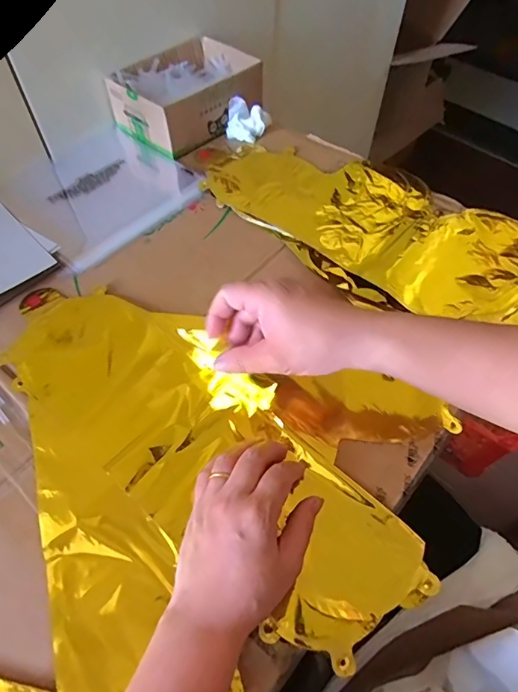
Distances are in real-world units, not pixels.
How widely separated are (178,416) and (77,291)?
0.190 metres

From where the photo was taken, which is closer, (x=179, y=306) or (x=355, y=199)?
(x=179, y=306)

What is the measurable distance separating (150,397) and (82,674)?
200 mm

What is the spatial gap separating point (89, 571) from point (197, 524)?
8.9 centimetres

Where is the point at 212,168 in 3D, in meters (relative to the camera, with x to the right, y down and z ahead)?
(-0.061, -0.232, 0.568)

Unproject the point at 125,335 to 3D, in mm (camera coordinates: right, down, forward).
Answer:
(-131, -10, 426)

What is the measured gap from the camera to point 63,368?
1.335 ft

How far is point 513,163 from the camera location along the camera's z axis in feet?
6.229

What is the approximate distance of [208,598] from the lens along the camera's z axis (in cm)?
26.8

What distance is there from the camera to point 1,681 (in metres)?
0.278

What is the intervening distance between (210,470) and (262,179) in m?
0.386

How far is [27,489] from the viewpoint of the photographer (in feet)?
1.134

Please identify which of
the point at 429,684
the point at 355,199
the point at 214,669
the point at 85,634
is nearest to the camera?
the point at 214,669

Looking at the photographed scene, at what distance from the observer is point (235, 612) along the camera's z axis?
0.871 ft

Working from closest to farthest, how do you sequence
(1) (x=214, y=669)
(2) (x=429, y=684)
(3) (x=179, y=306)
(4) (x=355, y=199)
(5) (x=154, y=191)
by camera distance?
(1) (x=214, y=669)
(2) (x=429, y=684)
(3) (x=179, y=306)
(4) (x=355, y=199)
(5) (x=154, y=191)

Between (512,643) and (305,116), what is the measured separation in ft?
4.915

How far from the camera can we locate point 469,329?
0.994 ft

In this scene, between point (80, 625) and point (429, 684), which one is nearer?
point (80, 625)

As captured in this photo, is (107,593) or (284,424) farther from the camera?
(284,424)

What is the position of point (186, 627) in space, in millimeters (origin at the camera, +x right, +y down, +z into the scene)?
(-43, 169, 260)

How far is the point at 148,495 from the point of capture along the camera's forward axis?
0.345m

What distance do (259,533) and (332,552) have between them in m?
0.079

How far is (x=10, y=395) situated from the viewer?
1.291 feet
